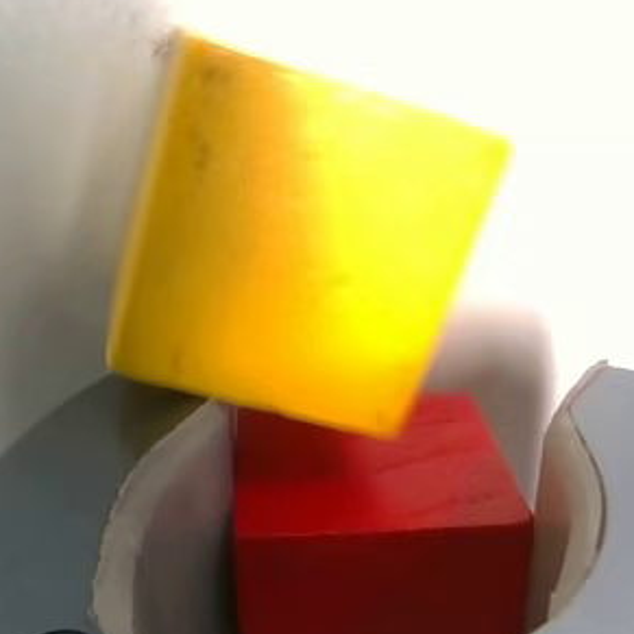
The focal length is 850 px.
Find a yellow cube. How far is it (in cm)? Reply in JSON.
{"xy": [312, 210], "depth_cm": 9.9}
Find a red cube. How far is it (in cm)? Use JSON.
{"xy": [380, 550], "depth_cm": 11.0}
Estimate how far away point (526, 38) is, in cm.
12.9
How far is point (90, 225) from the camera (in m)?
0.137
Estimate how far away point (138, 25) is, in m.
0.124
